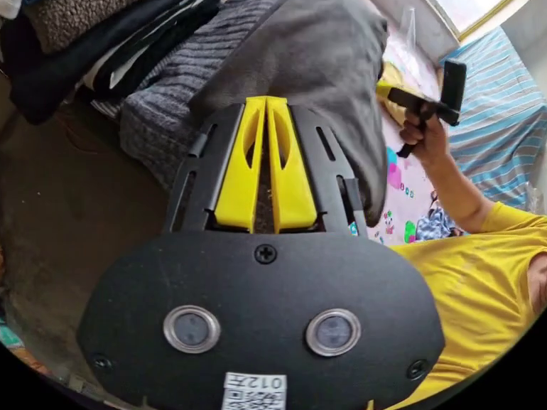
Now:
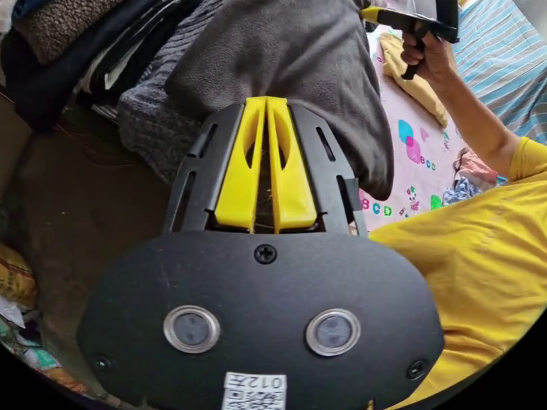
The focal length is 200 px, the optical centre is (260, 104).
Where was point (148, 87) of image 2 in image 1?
[164, 98]
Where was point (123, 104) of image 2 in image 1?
[131, 108]
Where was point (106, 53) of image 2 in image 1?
[114, 51]
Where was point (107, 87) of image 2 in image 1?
[111, 86]
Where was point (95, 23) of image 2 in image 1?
[108, 19]
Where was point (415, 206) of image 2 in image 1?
[390, 230]
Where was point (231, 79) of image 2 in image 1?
hidden
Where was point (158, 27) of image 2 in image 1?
[169, 30]
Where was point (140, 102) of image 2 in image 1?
[154, 112]
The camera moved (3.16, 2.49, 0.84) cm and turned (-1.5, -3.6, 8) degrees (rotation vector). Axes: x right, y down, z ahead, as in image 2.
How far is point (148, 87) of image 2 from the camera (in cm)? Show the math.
In image 1: (164, 98)
Lens distortion: too large to triangulate
Depth by eye ≈ 22.7 cm
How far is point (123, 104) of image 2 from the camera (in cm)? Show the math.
In image 1: (131, 108)
Lens distortion: too large to triangulate
Depth by eye ≈ 23.3 cm
